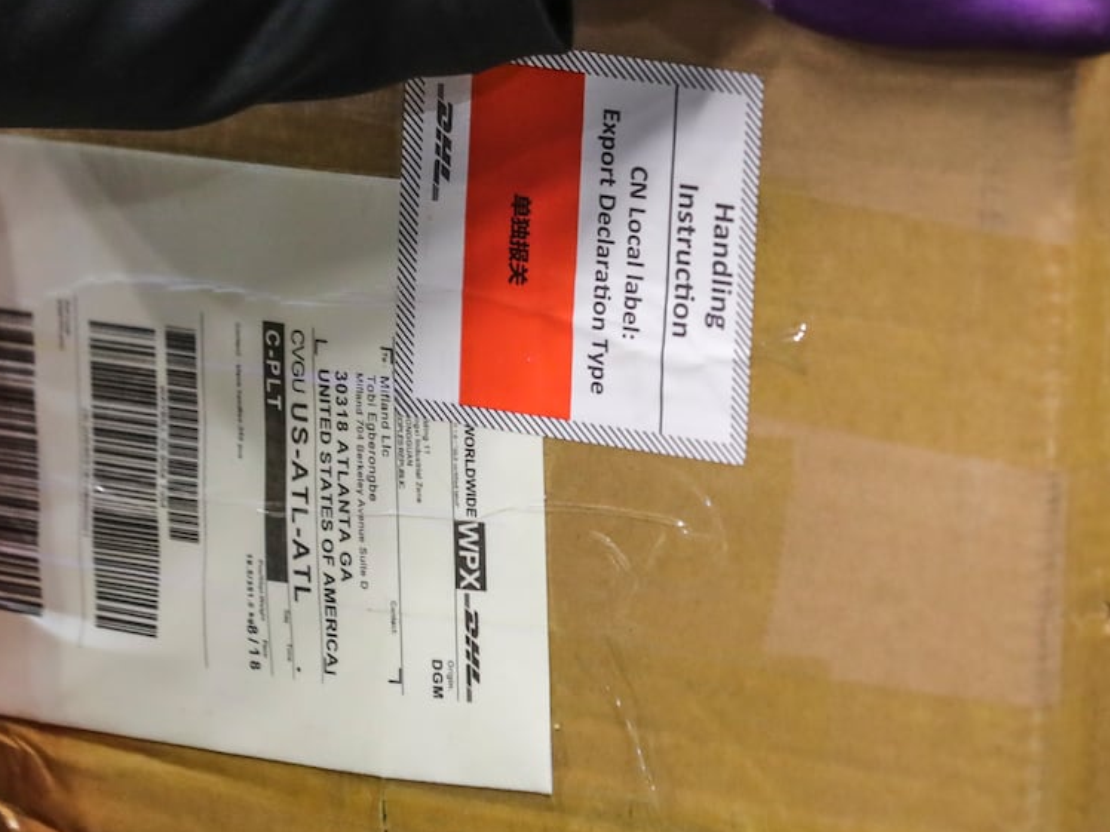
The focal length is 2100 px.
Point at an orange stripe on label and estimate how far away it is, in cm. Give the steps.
Position in the image: (521, 240)
Edge pixels: (514, 411), (529, 68)
Span in the image = √((529 - 514)² + (411 - 68)²) = 343 px
Actual span ≈ 8.3 cm
Distance from the camera = focal length × actual span / span in the image = 2100 × 8.3 / 343 = 50.8 cm
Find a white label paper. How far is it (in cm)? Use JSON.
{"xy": [205, 470], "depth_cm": 54.2}
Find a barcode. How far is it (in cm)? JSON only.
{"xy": [3, 459], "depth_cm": 56.8}
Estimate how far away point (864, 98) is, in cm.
47.9
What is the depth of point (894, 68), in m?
0.476
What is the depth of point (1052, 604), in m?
0.478
